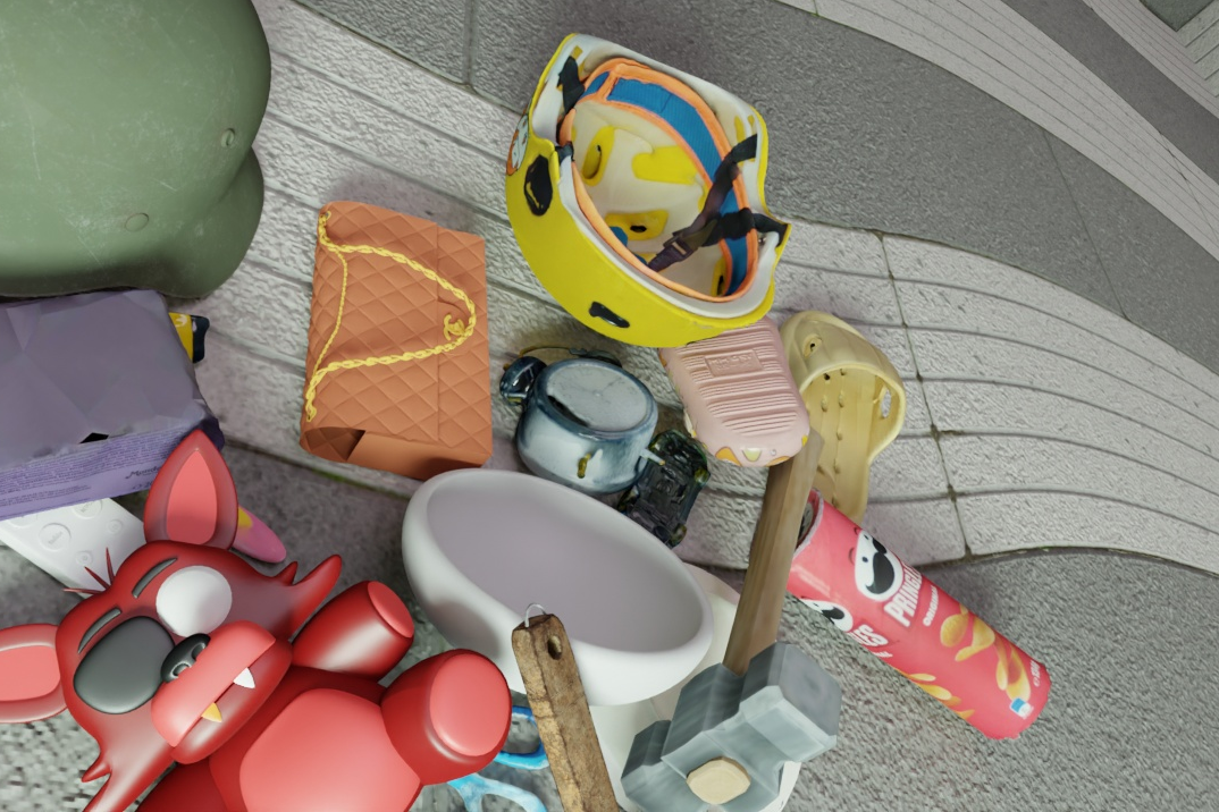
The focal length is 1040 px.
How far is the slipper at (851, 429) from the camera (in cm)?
85.2
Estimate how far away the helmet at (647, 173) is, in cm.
76.1
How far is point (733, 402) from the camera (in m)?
0.72
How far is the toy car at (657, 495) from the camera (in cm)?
70.8
